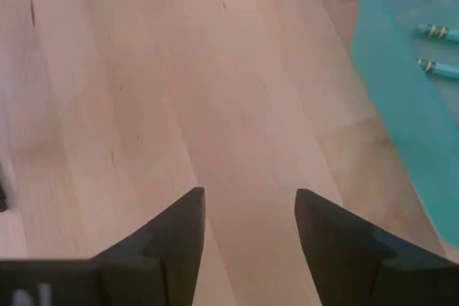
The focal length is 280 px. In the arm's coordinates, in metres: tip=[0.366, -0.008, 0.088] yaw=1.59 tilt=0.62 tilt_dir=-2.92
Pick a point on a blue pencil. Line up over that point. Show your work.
Blue pencil: pixel (441, 32)
Spot straight below the gripper: (261, 219)
Gap right in the image ≈ 0.138 m
Gap up in the image ≈ 0.137 m
Image right, in the arm's axes = (cos(yaw), sin(yaw)) = (cos(1.59), sin(1.59)) = (-0.019, 1.000)
Image up, in the arm's axes = (-sin(yaw), cos(yaw)) = (-1.000, -0.019)
Move = gap right × image right + gap up × image up = 0.138 × (-0.019, 1.000) + 0.137 × (-1.000, -0.019) = (-0.140, 0.135) m
New position = tip + move = (0.366, -0.008) + (-0.140, 0.135) = (0.226, 0.127) m
Distance to move = √((-0.140)² + 0.135²) = 0.194 m
Lined up before moving (within 0.02 m)? 0.194 ≥ 0.02, so no
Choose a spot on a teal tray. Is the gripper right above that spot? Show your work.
Teal tray: pixel (433, 108)
Spot straight below the gripper: (261, 219)
Gap right in the image ≈ 0.093 m
Gap up in the image ≈ 0.055 m
Image right, in the arm's axes = (cos(yaw), sin(yaw)) = (cos(1.59), sin(1.59)) = (-0.019, 1.000)
Image up, in the arm's axes = (-sin(yaw), cos(yaw)) = (-1.000, -0.019)
Move = gap right × image right + gap up × image up = 0.093 × (-0.019, 1.000) + 0.055 × (-1.000, -0.019) = (-0.057, 0.092) m
New position = tip + move = (0.366, -0.008) + (-0.057, 0.092) = (0.309, 0.084) m
Distance to move = √((-0.057)² + 0.092²) = 0.108 m
Lined up (within 0.02 m)? 0.108 ≥ 0.02, so no
